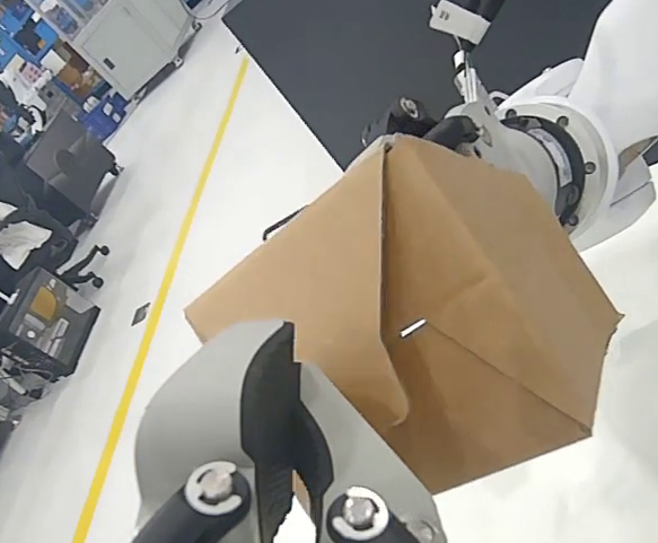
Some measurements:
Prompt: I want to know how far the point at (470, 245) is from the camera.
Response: Around 13.0 centimetres.

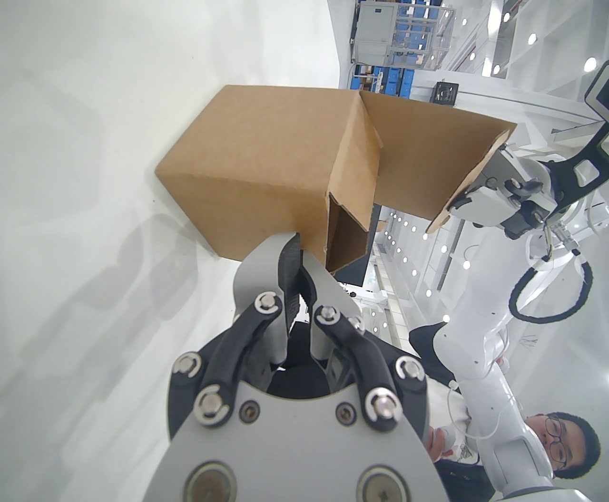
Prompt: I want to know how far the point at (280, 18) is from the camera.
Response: Around 19.1 centimetres.

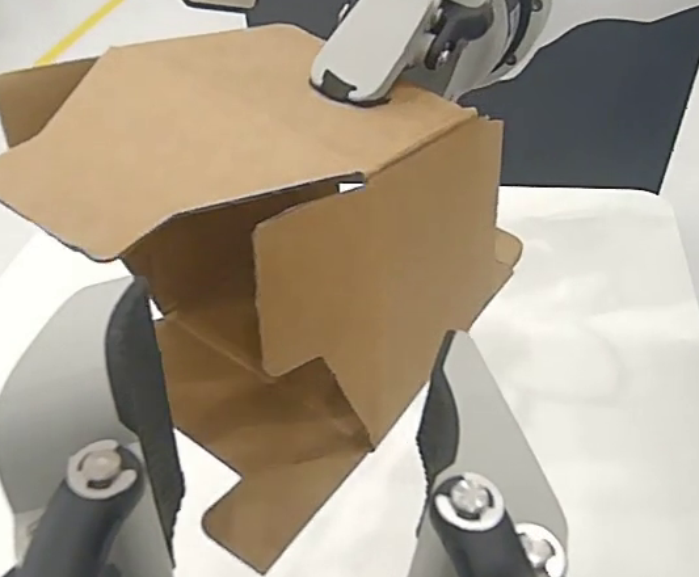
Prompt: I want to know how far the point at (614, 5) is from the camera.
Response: Around 33.7 centimetres.

